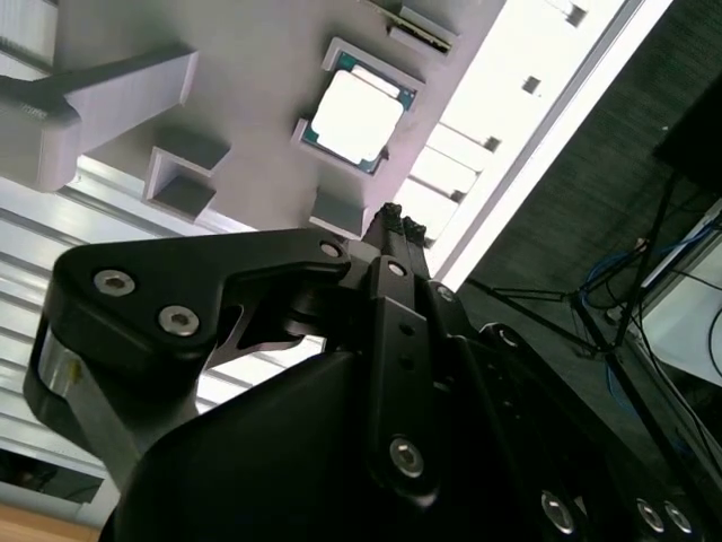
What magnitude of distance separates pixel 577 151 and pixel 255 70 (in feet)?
3.512

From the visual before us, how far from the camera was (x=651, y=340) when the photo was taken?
49.49 inches

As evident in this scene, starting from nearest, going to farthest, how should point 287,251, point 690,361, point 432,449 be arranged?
1. point 432,449
2. point 287,251
3. point 690,361

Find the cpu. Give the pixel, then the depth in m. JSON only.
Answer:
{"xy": [355, 113], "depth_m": 0.252}

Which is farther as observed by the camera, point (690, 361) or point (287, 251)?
point (690, 361)

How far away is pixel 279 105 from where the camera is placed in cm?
26.7

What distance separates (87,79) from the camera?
16.8cm

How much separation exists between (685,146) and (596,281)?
0.390 meters

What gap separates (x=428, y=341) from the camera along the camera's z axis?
0.095 metres

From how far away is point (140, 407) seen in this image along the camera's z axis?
70 millimetres

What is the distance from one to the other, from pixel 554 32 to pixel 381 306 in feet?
0.749

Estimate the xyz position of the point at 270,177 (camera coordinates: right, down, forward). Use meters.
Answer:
(-0.058, -0.059, 0.292)

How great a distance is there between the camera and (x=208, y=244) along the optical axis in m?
0.096

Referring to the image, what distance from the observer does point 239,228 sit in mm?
320

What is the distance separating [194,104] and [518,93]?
19.4 cm

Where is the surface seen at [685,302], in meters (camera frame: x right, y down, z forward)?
(0.869, 0.088, 1.179)

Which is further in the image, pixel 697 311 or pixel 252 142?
pixel 697 311

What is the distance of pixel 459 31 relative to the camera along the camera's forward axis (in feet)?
0.792
